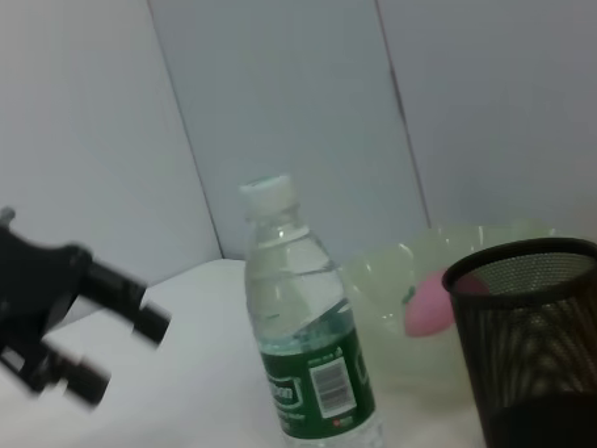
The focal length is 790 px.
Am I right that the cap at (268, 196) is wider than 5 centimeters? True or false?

False

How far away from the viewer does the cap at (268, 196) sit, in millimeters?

448

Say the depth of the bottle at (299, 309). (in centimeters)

45.1

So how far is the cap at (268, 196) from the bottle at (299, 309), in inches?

2.6

